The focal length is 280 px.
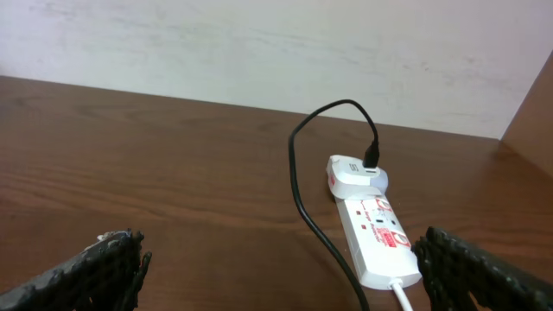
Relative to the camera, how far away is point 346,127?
58.0cm

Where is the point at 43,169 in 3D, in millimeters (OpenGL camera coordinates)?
(-298, -20, -359)

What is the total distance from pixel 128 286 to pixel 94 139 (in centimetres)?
41.8

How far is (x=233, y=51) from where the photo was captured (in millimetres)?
552

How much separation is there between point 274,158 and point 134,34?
37.3 cm

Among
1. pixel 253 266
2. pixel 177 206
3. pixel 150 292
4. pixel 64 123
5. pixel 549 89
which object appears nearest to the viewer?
pixel 150 292

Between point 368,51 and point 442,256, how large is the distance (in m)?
0.539

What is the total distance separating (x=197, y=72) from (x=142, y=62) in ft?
0.369

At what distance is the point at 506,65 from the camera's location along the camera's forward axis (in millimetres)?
552

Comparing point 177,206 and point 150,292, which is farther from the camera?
point 177,206

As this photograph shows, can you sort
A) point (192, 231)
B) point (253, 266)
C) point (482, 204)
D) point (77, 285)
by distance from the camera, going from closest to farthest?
point (77, 285) → point (253, 266) → point (192, 231) → point (482, 204)

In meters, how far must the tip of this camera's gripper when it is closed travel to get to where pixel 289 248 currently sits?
0.214

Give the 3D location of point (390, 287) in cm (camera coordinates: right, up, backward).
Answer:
(11.1, -12.7, -26.5)

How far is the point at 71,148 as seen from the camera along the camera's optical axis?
404mm

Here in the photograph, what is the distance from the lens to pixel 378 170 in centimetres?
34.9

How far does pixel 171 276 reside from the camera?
255mm

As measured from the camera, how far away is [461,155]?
54.3 centimetres

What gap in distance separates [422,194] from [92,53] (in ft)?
2.158

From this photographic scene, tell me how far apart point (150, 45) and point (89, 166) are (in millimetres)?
289

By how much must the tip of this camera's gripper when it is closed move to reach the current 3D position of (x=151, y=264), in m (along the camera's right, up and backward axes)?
(-0.115, -0.069, -0.167)

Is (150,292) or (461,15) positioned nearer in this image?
(150,292)

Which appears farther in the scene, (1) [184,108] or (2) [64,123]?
(1) [184,108]

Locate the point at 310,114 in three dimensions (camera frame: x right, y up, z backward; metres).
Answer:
(0.080, 0.086, -0.610)

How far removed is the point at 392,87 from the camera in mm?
582

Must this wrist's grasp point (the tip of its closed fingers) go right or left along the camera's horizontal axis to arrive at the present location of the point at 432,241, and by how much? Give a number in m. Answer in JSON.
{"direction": "right", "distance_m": 0.048}

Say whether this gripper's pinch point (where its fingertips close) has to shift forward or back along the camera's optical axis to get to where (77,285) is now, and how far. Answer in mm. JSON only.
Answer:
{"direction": "back", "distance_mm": 27}

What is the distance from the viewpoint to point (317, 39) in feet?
1.762
